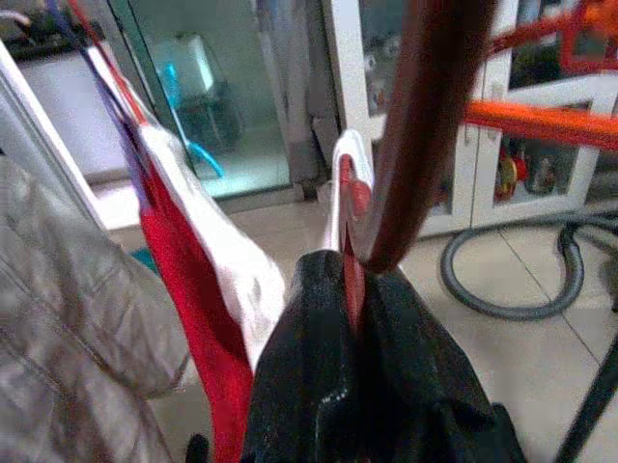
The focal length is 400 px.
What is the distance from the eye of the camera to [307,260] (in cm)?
8.2

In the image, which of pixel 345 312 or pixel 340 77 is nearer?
pixel 345 312

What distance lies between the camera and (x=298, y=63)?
112.1cm

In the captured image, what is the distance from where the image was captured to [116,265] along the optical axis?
1.649 ft

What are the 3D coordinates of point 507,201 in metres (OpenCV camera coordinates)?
(0.577, -0.092, 1.139)

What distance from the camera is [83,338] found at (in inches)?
17.80

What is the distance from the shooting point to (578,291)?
967 millimetres

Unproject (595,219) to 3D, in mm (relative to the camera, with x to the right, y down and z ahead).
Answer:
(811, -37, 1103)

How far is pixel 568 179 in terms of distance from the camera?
3.546 ft

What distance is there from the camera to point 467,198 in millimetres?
1115

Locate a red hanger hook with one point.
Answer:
(354,278)

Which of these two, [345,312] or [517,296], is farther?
[517,296]

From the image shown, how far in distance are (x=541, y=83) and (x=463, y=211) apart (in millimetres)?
380

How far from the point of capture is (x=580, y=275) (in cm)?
99.5

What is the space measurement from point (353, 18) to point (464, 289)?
0.72 m

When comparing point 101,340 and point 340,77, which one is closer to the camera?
point 101,340

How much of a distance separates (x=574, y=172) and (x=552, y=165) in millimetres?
54

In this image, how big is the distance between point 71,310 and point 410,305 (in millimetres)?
479
